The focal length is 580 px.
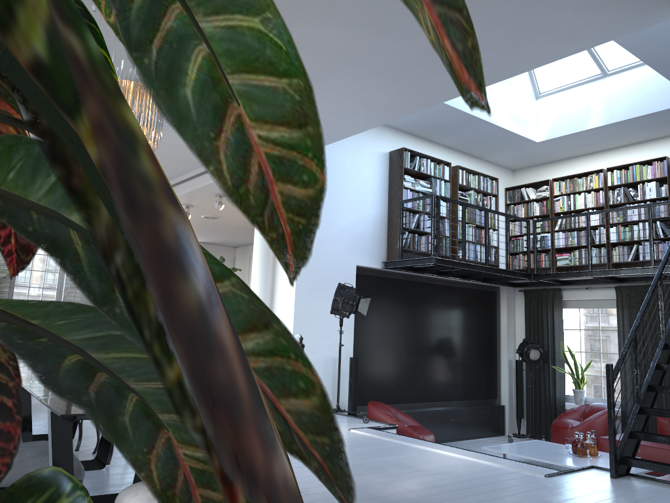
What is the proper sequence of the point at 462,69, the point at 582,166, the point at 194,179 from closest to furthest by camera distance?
1. the point at 462,69
2. the point at 194,179
3. the point at 582,166

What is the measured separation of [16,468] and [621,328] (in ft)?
27.2

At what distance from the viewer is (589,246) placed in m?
8.11

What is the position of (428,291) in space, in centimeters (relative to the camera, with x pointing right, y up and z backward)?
(142, -96, -880)

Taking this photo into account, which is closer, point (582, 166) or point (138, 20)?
point (138, 20)

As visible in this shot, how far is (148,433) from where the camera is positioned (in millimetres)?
1038

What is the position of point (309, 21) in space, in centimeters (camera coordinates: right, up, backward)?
(-19, 158, -445)

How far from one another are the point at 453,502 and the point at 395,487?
43cm

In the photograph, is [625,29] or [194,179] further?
[194,179]

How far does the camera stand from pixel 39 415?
6.07m

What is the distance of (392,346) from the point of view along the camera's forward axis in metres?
8.21

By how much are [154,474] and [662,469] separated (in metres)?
4.35

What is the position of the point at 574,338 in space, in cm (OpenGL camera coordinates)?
(381, -176, -921)

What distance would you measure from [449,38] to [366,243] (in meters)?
7.41

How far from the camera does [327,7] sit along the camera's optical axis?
4.24 metres

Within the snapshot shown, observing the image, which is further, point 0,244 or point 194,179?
point 194,179

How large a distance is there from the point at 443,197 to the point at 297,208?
6.95 metres

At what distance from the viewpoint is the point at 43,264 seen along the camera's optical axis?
12.2 metres

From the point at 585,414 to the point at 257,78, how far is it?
878cm

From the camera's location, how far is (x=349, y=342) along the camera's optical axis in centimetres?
758

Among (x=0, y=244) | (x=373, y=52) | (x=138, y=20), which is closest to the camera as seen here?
(x=138, y=20)

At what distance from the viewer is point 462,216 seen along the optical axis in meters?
7.91

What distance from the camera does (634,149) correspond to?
8763 mm
